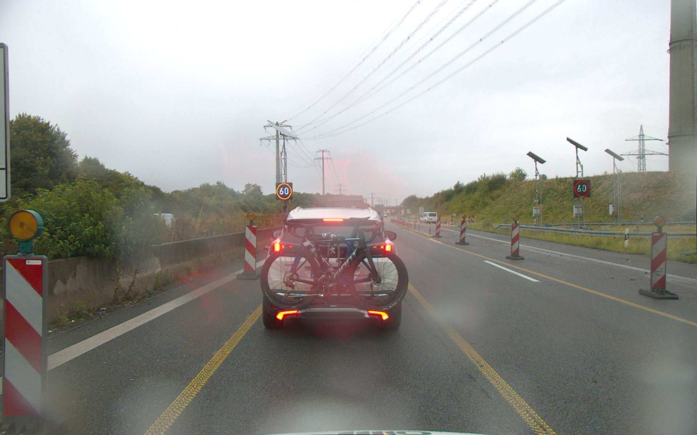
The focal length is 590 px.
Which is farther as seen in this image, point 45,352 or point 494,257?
point 494,257

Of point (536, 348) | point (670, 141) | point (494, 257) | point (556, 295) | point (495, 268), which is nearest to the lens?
point (536, 348)

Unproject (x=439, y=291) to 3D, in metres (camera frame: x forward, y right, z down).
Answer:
(11.55, 1.67, 1.46)

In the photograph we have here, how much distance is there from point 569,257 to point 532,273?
636 centimetres

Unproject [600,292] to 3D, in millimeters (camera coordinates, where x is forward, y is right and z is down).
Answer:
(11579, 4864, 1485)

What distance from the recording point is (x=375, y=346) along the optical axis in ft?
21.0

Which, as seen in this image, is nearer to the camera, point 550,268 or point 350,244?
point 350,244

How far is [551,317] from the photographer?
869 centimetres

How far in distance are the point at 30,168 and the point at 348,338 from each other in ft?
16.6

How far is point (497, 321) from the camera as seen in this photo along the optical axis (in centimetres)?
851

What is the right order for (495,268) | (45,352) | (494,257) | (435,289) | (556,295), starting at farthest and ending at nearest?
(494,257), (495,268), (435,289), (556,295), (45,352)

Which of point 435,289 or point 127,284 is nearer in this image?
point 127,284

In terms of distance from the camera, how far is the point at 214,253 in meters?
16.3

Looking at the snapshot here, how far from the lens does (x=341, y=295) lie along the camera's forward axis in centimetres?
671

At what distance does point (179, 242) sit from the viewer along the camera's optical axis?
13408 mm

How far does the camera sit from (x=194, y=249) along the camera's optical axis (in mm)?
14618

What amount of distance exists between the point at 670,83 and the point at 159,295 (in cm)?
8422

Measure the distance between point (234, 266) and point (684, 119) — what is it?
77733 mm

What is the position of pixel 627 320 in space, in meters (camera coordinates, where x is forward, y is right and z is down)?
(8.53, 3.98, 1.48)

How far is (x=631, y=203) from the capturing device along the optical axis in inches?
2567

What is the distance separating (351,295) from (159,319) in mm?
3110

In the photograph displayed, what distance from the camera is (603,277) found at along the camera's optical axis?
14.5 m

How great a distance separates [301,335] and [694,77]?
8542 centimetres
